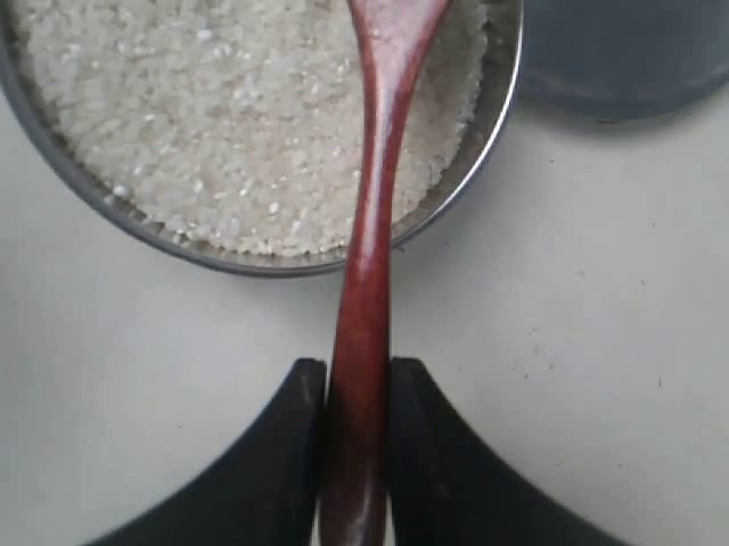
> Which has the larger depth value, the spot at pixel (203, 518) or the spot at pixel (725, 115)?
It's the spot at pixel (725, 115).
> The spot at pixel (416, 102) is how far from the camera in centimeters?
Around 17.0 cm.
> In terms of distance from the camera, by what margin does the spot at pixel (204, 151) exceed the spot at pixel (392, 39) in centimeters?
3.9 cm behind.
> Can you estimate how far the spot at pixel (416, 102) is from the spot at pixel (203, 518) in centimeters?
Somewhere around 13.4 cm.
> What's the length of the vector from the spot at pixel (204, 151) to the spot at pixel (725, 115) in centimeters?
Roughly 24.8 cm.
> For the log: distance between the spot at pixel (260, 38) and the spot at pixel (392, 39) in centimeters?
Roughly 6.1 cm.
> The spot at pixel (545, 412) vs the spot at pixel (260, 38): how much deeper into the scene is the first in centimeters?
About 10.9 cm.
